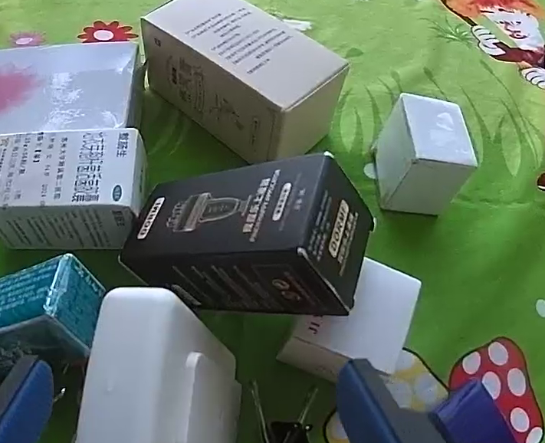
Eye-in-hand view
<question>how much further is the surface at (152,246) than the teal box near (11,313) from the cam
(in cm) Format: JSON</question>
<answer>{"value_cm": 2.8}</answer>
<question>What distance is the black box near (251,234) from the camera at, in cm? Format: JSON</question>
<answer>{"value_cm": 14.3}</answer>
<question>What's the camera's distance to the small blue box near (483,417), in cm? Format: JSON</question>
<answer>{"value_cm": 17.0}</answer>
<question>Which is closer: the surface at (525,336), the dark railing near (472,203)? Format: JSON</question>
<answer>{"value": null}</answer>
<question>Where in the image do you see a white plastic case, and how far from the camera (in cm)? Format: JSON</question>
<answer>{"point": [157, 395], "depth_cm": 11.1}</answer>
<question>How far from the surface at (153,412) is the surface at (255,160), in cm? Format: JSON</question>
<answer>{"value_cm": 14.9}</answer>
